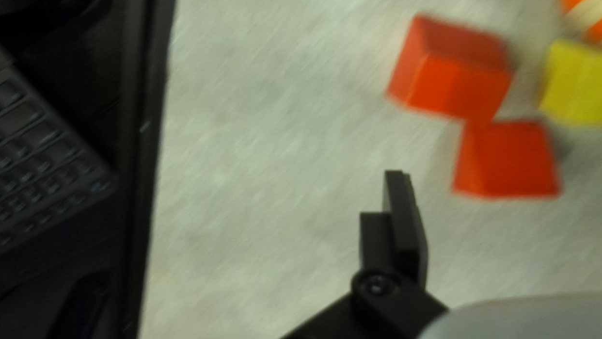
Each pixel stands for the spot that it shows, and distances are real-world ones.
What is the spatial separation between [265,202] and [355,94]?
0.076 m

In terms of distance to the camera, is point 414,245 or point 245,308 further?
point 245,308

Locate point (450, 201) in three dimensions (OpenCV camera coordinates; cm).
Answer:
(8.1, 1.8, 27.6)

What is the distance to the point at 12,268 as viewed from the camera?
52.7 centimetres

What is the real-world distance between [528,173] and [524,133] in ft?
0.071

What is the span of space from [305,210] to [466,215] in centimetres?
8.9

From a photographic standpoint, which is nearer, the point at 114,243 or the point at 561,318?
the point at 561,318

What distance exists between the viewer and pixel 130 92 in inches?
9.40

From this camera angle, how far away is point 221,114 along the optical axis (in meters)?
0.244

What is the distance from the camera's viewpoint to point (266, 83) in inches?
9.28

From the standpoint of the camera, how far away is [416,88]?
0.205 meters

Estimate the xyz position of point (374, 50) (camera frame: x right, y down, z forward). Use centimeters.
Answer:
(3.3, -5.3, 22.8)

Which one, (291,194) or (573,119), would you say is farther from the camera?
(291,194)

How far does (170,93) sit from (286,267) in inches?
4.77

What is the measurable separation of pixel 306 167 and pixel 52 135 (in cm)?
26.4

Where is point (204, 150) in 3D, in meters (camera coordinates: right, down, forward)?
(-0.046, -0.009, 0.255)

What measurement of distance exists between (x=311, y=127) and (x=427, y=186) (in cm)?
7.1

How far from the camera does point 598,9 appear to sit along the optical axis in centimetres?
17.9

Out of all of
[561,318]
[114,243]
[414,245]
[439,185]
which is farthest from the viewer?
[114,243]

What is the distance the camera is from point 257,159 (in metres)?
0.259

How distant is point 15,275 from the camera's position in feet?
1.765

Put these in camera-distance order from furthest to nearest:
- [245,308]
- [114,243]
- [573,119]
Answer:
[245,308]
[114,243]
[573,119]

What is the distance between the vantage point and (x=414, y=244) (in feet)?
0.366
